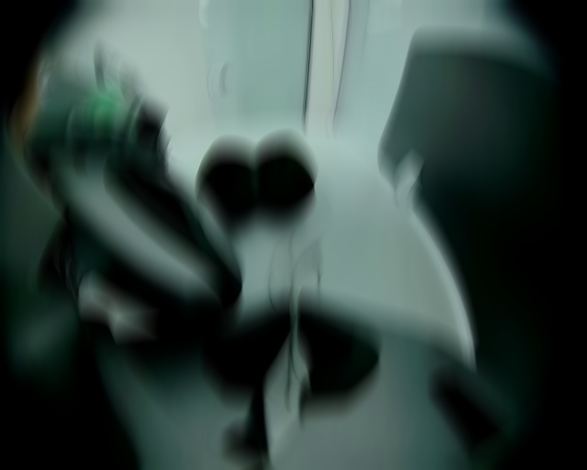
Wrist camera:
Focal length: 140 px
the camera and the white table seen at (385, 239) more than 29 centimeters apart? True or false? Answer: False
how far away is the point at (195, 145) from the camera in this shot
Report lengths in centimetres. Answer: 30.9
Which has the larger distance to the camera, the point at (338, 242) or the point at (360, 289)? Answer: point at (338, 242)
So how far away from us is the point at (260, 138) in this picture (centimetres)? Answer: 31.3
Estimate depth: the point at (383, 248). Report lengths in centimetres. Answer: 14.3
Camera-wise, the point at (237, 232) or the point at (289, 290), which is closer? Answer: point at (289, 290)
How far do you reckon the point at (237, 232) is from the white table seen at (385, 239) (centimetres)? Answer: 17.8
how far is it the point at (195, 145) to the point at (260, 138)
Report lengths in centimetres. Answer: 19.9
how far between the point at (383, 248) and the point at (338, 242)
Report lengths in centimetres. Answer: 5.6
